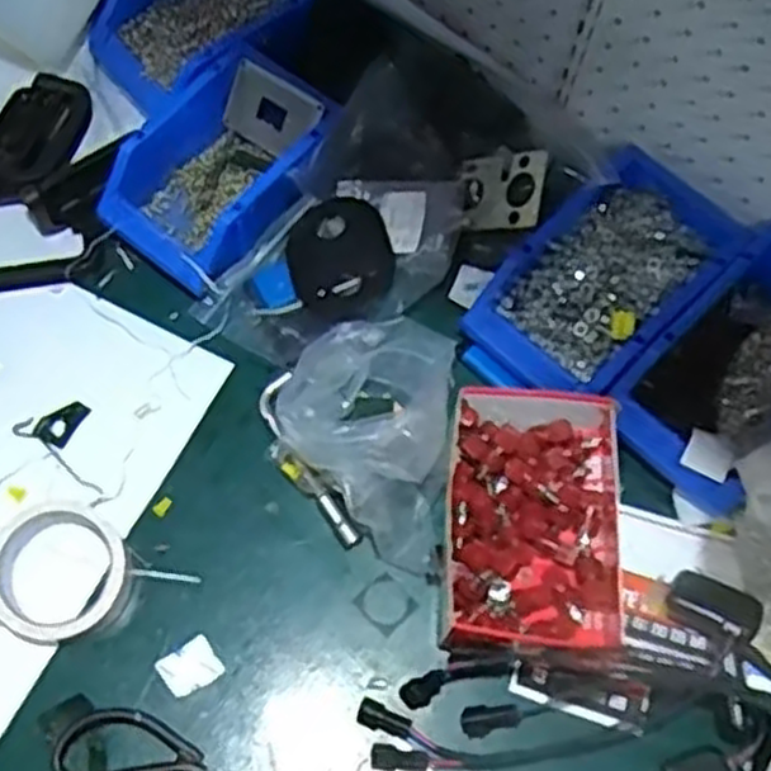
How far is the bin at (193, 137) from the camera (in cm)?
75.4
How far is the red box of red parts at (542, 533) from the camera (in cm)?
64.0
